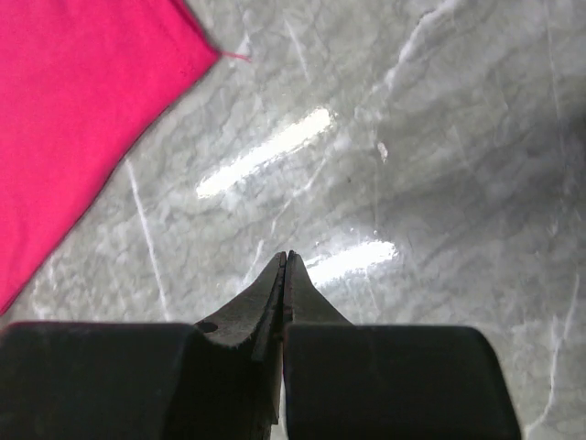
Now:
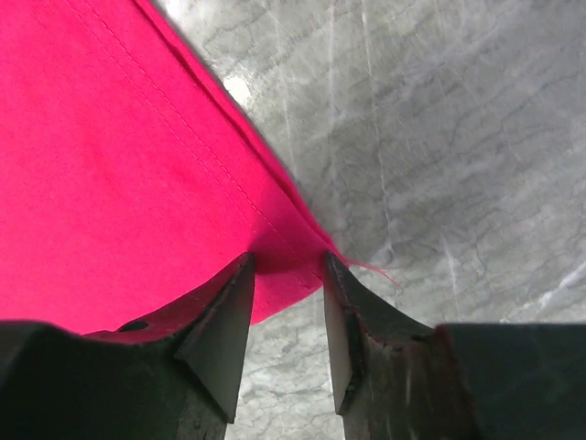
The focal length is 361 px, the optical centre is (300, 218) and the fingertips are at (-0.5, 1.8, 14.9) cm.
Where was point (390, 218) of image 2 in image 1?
[243, 9]
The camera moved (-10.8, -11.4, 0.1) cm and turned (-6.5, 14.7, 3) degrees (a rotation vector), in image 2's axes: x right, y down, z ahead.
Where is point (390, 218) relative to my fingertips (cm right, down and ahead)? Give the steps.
Match in image 1: (243, 9)
Lens distortion: small
Corrected for the turn = (243, 9) rotated by (6.5, -14.7, -3) degrees = (118, -65)
Parallax in y = -65 − 218 = -283 px
Pixels from centre = -65 − 218 = -283 px
Depth = (focal length × move down − pixels from centre × move ahead) / parallax = (361 × (-11.4) − (-283) × 0.1) / (-283) = (-4115.4 − (-28.3)) / (-283) = -4087.1 / (-283) = 14.4 cm
Right of the camera = (x − centre x) × depth / focal length = (390 − 300) × 14.4 / 361 = 3.6 cm
Down from the camera = (y − centre y) × depth / focal length = (218 − 218) × 14.4 / 361 = 0.0 cm
From the fingertips = (right, down, depth) − fingertips = (3.6, 0.0, 14.4) − (-0.5, 1.8, 14.9) = (4.1, -1.8, -0.5) cm
Between the fingers? maybe
